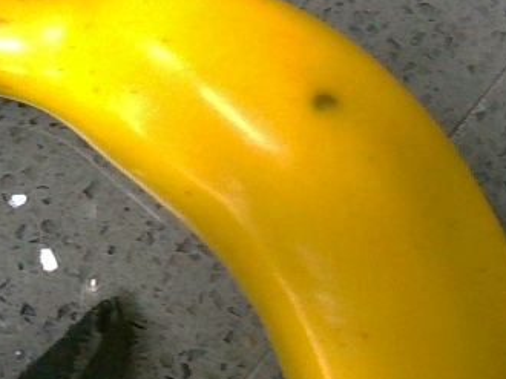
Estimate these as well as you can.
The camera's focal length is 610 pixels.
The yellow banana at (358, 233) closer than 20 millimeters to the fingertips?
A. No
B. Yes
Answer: A
